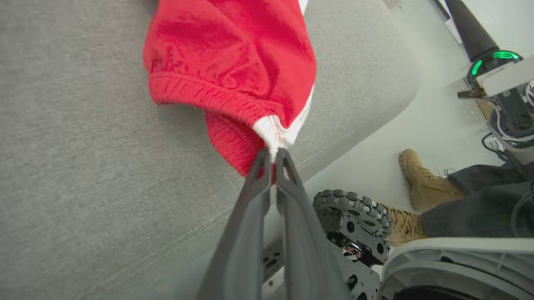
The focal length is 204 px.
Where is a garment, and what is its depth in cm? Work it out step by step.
Position in the image: (234, 62)
Edges: (149, 88), (313, 88)
Size in pixels = 313 - 149 = 164 px
Physical size: about 9.8 cm
Depth = focal length * physical size / size in pixels = 204 * 9.8 / 164 = 12.2 cm
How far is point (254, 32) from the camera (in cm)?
13.9
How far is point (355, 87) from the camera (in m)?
0.319
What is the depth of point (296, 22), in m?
0.139
